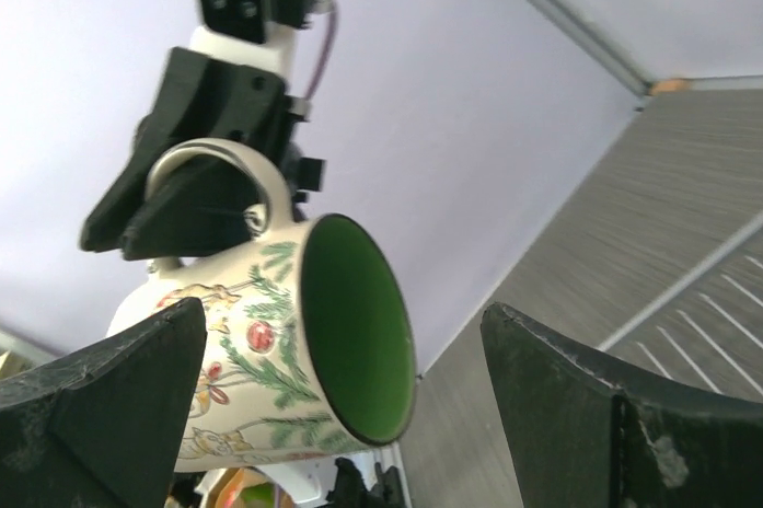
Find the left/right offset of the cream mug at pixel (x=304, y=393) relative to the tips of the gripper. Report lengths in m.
0.013 m to the left

